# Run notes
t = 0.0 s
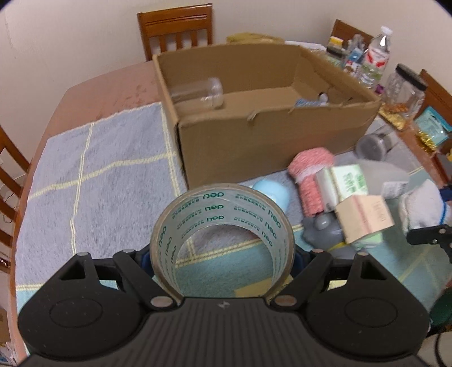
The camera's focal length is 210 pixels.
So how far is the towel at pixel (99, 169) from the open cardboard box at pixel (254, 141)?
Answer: approx. 22.2 cm
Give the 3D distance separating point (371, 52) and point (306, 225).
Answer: approx. 47.9 cm
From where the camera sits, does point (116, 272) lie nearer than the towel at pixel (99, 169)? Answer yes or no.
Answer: yes
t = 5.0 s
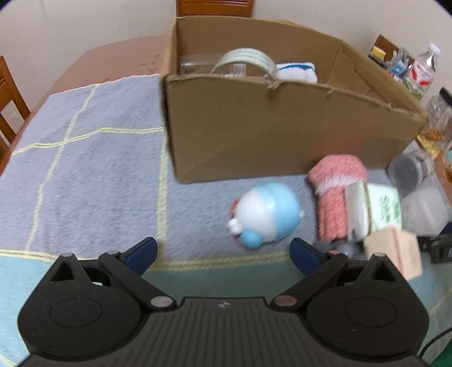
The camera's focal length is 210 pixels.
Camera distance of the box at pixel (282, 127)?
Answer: approx. 14.0 cm
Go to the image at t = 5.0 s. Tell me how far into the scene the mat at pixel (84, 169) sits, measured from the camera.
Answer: approx. 18.6 cm
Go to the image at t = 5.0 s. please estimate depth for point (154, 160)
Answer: approx. 20.1 cm
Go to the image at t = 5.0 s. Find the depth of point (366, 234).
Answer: approx. 12.5 cm
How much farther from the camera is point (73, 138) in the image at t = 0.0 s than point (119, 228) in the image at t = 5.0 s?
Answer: 15.4 cm
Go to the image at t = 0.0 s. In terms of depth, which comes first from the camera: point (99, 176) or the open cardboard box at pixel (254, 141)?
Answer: the open cardboard box at pixel (254, 141)
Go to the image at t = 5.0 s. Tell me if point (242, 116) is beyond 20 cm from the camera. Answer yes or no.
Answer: no
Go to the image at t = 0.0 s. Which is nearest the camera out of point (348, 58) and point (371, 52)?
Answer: point (371, 52)
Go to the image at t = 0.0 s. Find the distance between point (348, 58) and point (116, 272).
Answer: approx. 65.3 cm
